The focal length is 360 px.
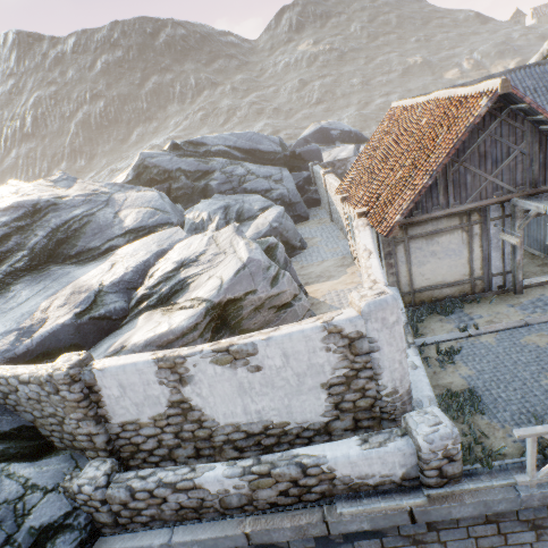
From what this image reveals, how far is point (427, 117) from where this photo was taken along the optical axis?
38.2 feet

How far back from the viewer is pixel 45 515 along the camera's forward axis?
648cm

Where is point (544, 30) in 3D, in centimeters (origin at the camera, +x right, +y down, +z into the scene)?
(5638, -5130, 7958)

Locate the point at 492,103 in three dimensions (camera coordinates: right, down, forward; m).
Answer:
(5.42, -4.25, 9.38)

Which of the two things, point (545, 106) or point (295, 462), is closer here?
point (295, 462)

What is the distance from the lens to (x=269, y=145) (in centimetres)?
2958

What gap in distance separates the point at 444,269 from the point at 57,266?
14.5m

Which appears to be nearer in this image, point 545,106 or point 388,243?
point 388,243

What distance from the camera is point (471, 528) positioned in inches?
261

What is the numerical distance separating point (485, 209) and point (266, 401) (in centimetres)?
826

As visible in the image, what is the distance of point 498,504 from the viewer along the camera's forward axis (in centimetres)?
623

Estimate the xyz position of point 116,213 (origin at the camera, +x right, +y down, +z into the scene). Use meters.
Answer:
(-8.12, -3.09, 18.09)

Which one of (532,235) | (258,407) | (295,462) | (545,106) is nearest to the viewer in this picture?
(295,462)

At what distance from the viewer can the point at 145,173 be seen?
25799 millimetres

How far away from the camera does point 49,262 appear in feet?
49.1

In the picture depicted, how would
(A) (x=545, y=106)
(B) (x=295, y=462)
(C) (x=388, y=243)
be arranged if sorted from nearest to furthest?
(B) (x=295, y=462) → (C) (x=388, y=243) → (A) (x=545, y=106)

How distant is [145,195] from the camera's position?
19.9 m

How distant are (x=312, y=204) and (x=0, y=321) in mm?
21978

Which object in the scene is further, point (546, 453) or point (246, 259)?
point (246, 259)

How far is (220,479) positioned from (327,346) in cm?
307

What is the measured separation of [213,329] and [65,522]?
5168mm

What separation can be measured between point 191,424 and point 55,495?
2.91 metres

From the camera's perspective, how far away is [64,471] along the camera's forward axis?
7332mm
